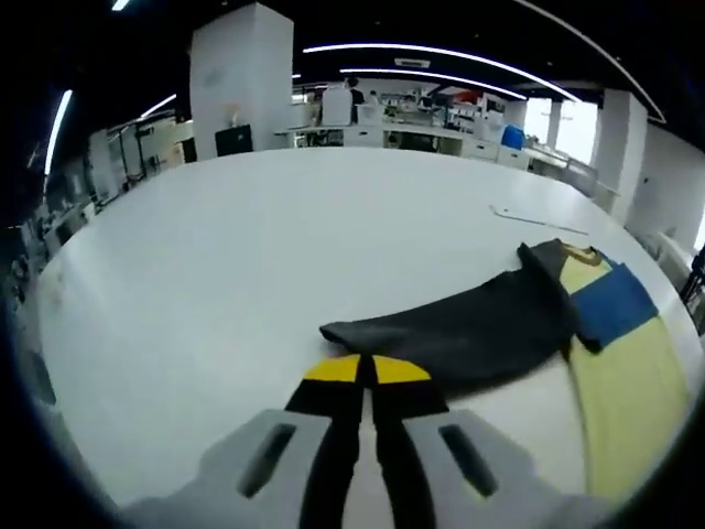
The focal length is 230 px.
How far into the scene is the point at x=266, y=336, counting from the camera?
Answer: 18.5 cm.
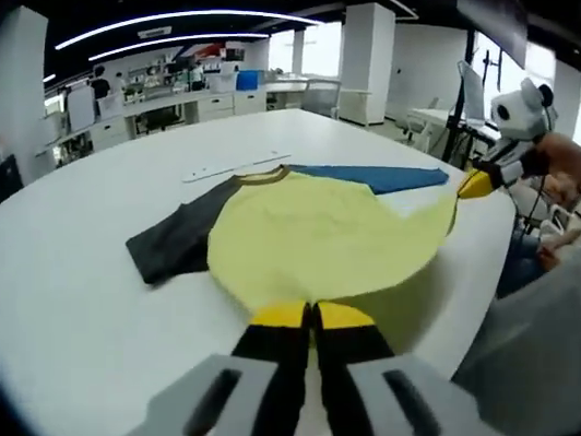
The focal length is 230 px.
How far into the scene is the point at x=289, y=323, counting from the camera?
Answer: 9.0 cm.
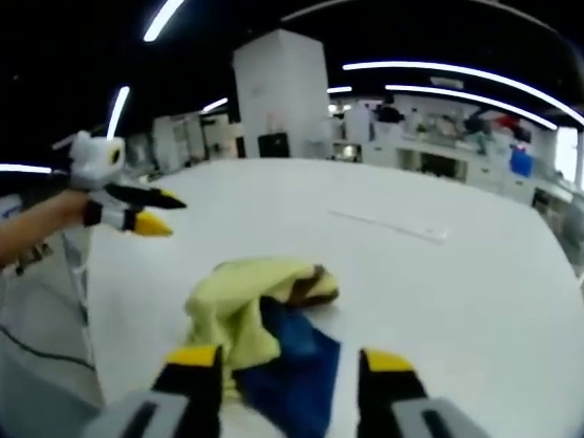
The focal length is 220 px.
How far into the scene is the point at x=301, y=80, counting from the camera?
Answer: 268.9 cm.
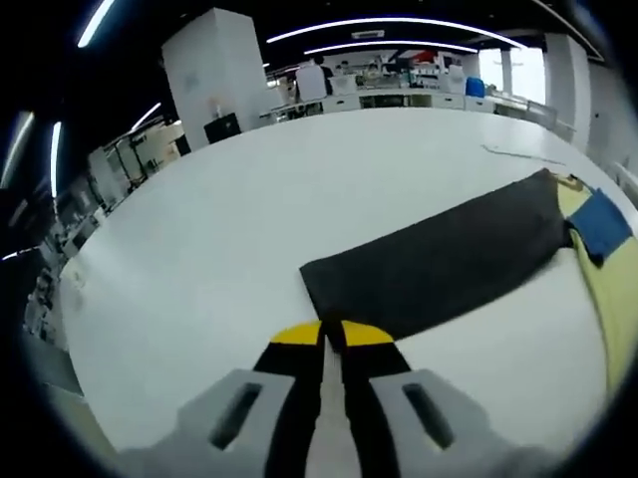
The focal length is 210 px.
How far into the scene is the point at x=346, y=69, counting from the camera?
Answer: 475.8 cm.
